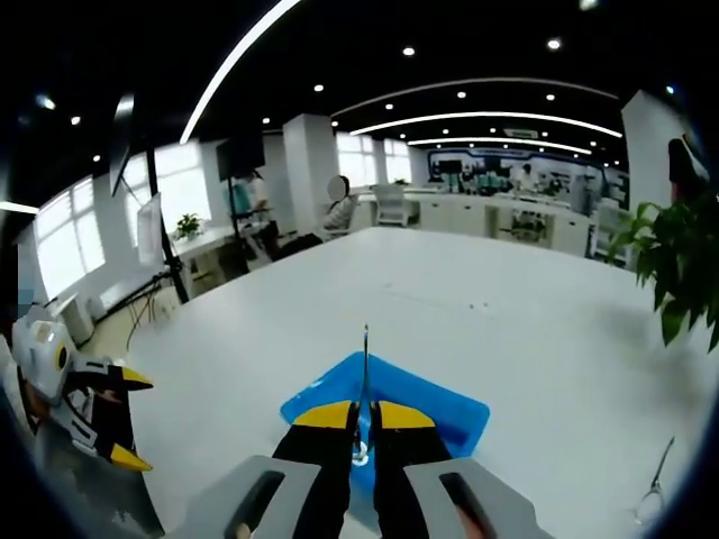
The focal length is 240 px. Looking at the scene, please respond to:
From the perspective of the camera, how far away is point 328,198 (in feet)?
13.983

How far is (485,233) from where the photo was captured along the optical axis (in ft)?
7.718

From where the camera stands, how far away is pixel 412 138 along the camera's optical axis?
17.650 ft

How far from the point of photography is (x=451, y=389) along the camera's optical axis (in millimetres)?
261

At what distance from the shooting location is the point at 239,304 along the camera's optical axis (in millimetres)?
536

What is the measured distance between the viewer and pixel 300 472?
4.9cm

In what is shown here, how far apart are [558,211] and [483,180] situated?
10.806ft

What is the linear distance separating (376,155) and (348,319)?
19.977 ft

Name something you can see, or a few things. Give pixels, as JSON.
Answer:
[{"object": "plant", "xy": [674, 258]}]

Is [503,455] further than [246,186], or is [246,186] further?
[246,186]

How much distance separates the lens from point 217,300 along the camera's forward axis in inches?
22.54

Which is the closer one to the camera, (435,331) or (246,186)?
(435,331)

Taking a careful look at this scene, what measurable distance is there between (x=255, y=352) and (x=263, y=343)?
26 millimetres

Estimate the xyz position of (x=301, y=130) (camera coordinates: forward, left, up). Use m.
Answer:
(3.448, 1.072, 2.806)

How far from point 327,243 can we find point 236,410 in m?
0.804

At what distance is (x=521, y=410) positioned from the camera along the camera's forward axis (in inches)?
8.08

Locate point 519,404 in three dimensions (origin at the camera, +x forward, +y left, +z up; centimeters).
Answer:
(21.3, -18.8, -13.9)

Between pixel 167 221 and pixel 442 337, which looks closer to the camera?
pixel 442 337
